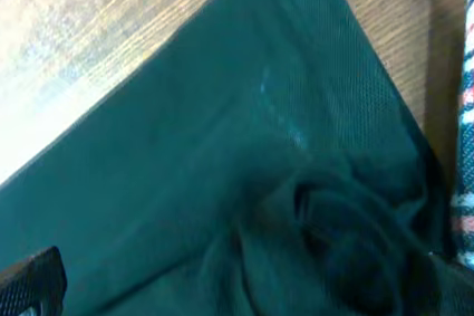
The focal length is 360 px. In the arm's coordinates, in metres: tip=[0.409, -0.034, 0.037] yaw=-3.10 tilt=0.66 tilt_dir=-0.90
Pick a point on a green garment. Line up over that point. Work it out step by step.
Green garment: at (235, 201)
Going straight down, the gripper lands at: (296, 237)
Error right in the image ≈ -0.026 m
Error up in the image ≈ 0.012 m
Image right, in the arm's axes = (cos(yaw), sin(yaw)) = (cos(-3.10), sin(-3.10)) = (-0.999, -0.042)
Image up, in the arm's axes = (-sin(yaw), cos(yaw)) = (0.042, -0.999)
Move = error right × image right + error up × image up = -0.026 × (-0.999, -0.042) + 0.012 × (0.042, -0.999) = (0.026, -0.011) m
New position = tip + move = (0.409, -0.034) + (0.026, -0.011) = (0.435, -0.045) m
Distance to move = √(0.026² + (-0.011)²) = 0.028 m
Lined up already (within 0.02 m)? 0.028 ≥ 0.02, so no
